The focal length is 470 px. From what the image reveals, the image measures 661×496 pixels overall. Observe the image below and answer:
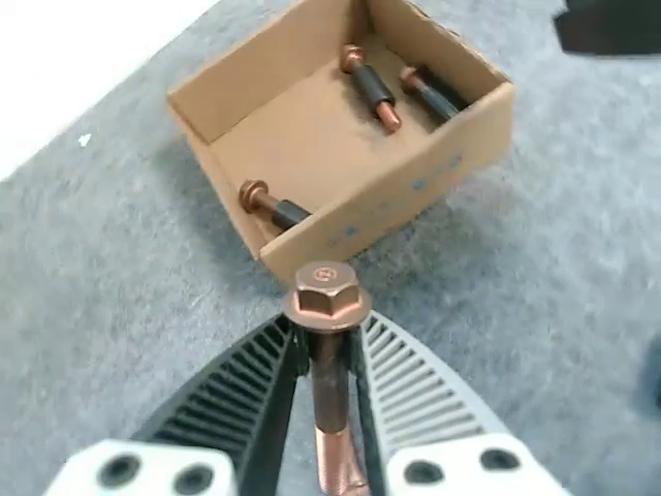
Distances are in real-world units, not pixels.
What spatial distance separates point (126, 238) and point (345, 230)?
16.9 cm

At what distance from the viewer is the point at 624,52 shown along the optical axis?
0.137 metres

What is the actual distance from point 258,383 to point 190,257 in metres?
0.218

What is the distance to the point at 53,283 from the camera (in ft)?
1.055

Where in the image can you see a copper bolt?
(326,299)

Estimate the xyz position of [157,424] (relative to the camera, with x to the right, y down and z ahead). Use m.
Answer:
(-0.032, 0.033, 0.087)

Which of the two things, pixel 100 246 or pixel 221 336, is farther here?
pixel 100 246

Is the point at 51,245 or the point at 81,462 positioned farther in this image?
the point at 51,245

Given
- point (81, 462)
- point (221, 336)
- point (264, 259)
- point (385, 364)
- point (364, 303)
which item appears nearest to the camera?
point (81, 462)

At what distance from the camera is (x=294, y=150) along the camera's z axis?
1.063 feet

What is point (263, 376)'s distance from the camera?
10.4 cm

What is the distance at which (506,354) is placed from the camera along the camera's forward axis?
0.753ft

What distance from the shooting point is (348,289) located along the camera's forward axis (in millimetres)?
119

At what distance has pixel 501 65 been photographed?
1.038 feet

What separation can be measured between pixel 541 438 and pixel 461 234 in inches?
4.36

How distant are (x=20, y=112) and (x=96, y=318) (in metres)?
0.208

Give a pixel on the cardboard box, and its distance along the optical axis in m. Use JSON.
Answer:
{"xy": [414, 186], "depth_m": 0.249}

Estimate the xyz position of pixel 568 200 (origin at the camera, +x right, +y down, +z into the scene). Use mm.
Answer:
(132, -26, 260)

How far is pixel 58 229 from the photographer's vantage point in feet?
1.135
